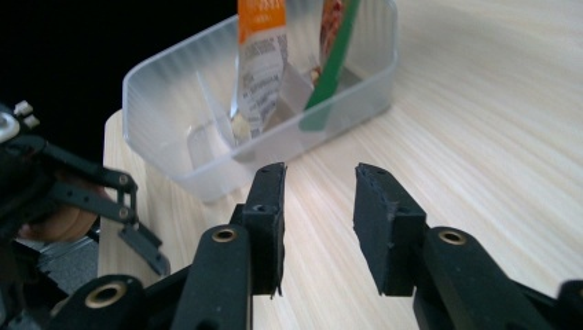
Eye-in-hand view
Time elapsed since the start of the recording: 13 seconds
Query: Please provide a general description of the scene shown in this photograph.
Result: The photograph shows a pale, wood-grained surface on which a translucent plastic container rests, holding several items, including an orange and white packet and something green. Two dark gripper jaws extend into the view from the lower edge, and another dark mechanical device is partly visible at the left. The background at the upper left is very dark.
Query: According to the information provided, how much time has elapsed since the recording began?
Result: 13 seconds
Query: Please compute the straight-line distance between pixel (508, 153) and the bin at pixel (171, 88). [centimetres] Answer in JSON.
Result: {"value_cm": 31.8}
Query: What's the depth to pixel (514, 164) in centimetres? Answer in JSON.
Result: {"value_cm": 21.8}
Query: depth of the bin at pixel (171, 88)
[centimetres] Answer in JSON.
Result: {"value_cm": 32.1}
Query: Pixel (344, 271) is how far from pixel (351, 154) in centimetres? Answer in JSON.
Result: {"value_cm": 10.7}
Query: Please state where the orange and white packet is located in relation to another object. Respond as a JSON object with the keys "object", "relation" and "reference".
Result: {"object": "orange and white packet", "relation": "in", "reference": "translucent plastic container"}
